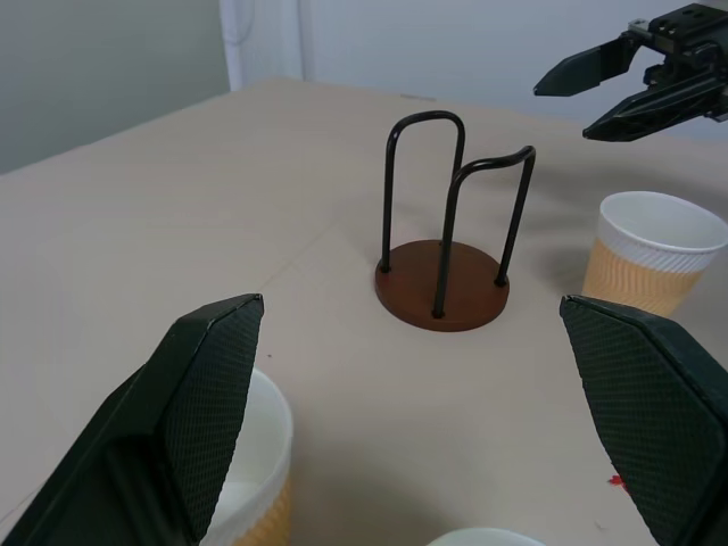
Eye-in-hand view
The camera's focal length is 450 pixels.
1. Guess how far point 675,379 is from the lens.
~65 millimeters
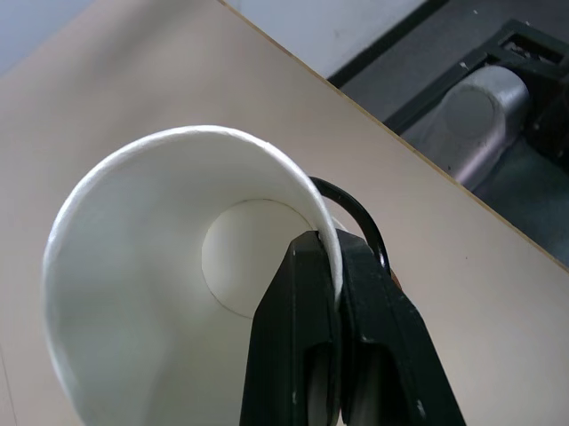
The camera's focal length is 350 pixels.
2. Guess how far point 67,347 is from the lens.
~80 millimeters
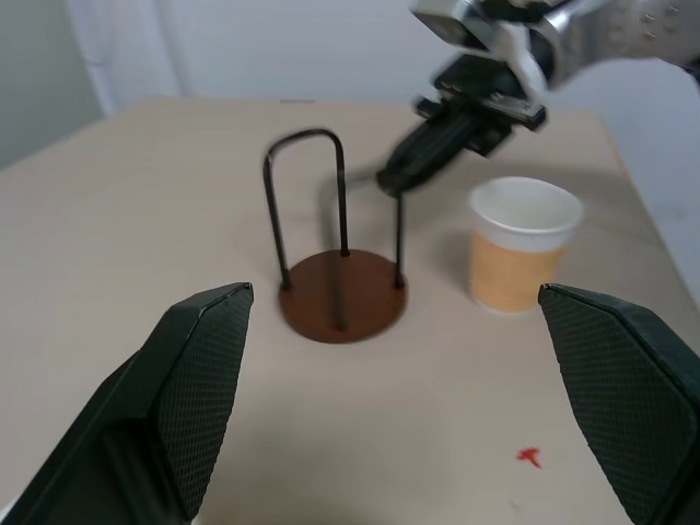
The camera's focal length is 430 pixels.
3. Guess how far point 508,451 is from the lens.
~241 millimeters
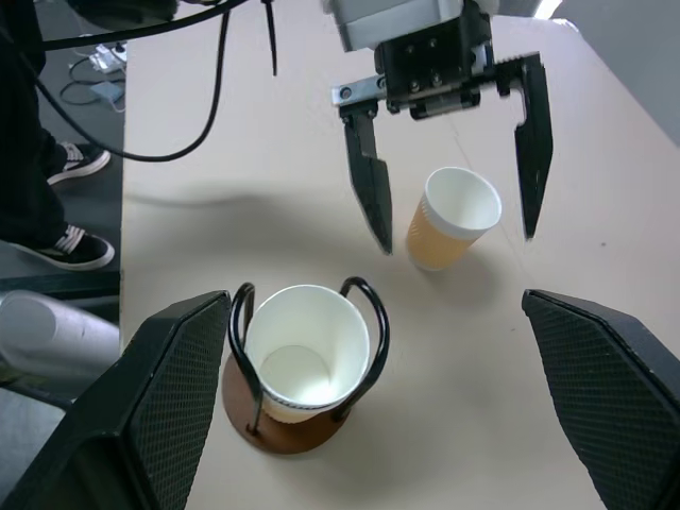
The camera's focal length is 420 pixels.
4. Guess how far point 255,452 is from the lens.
~304 millimeters
